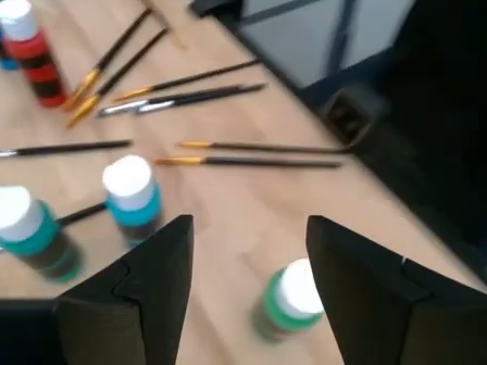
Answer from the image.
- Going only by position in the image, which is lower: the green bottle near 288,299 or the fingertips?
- The green bottle near 288,299
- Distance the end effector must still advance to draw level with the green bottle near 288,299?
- Roughly 4 centimetres
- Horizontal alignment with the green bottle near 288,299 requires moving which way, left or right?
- Right
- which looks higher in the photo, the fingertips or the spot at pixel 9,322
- The fingertips
